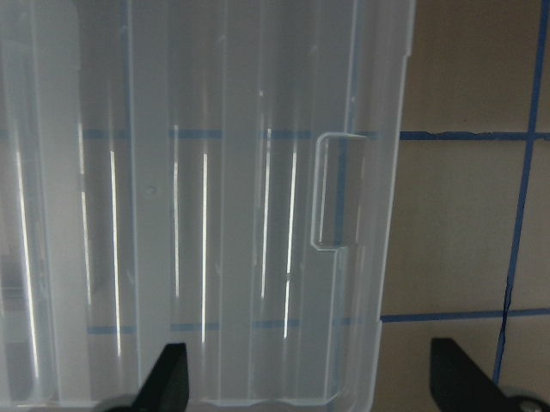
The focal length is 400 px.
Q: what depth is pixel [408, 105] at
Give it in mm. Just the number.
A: 471
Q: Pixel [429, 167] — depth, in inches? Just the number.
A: 19.3
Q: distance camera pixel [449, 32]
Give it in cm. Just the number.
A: 45.6
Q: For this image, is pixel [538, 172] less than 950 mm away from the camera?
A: yes
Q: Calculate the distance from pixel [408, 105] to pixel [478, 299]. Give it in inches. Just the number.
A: 11.0
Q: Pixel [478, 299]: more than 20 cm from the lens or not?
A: yes
